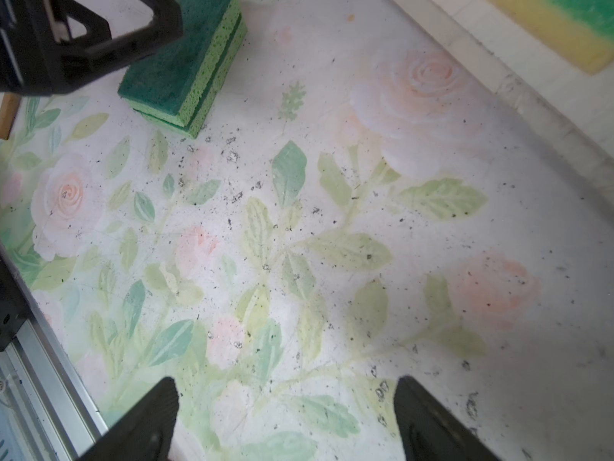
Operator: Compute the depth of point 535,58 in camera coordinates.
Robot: Somewhere near 13.2 centimeters.
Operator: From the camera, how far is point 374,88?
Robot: Estimated at 21.8 centimeters.
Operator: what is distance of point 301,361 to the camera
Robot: Its depth is about 18.6 centimeters.
